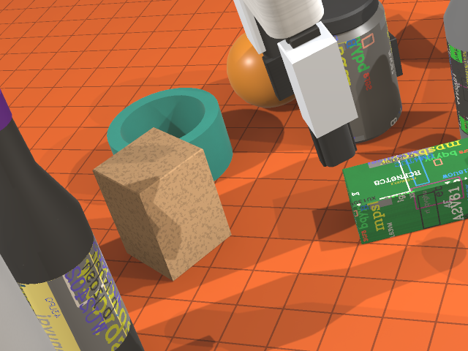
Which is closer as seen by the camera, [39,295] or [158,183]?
[39,295]

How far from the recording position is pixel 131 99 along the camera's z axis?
3.257 ft

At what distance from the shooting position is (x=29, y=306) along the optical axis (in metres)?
0.411

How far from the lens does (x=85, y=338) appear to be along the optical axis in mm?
633

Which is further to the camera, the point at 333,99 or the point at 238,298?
the point at 238,298

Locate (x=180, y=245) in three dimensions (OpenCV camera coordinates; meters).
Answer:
(-0.040, 0.053, 0.745)

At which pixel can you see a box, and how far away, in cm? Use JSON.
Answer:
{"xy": [163, 202], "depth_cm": 72.1}

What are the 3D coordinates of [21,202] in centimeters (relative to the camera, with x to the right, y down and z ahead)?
(-12.5, 1.6, 58.1)

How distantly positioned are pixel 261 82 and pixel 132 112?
4.59 inches

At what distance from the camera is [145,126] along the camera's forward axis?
0.890 m

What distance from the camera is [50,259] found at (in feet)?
1.951

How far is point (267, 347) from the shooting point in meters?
0.673

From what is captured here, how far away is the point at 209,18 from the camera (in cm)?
109.3

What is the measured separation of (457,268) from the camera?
2.254 ft

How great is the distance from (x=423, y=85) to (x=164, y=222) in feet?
0.953

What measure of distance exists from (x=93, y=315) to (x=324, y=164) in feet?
0.574

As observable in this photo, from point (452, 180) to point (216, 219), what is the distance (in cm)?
18.1

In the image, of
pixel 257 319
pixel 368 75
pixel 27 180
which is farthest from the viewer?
pixel 368 75
